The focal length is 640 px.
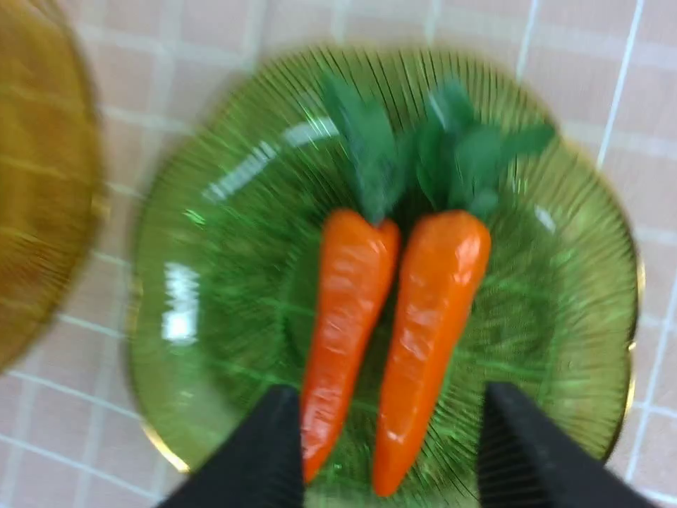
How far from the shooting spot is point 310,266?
29.1cm

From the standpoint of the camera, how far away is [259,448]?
91 millimetres

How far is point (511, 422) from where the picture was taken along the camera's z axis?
0.095 metres

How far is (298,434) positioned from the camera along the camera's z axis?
108 millimetres

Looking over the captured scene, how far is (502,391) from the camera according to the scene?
0.354ft

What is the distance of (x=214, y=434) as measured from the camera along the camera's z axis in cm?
29.2

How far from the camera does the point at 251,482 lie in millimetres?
83

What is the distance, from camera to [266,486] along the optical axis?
8.7cm
